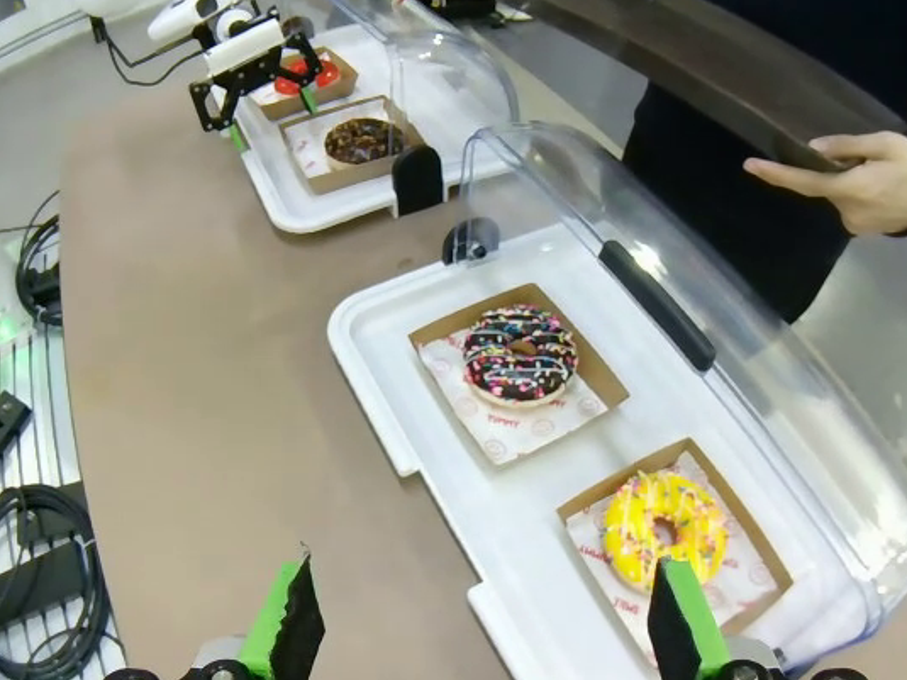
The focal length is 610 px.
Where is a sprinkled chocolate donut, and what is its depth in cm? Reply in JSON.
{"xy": [517, 348], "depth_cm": 49.3}
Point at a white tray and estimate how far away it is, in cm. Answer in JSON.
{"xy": [582, 675], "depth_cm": 39.0}
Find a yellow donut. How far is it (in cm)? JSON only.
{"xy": [662, 501], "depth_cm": 42.8}
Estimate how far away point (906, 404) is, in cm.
163.5
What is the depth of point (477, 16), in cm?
267.9
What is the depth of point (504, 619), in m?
0.394
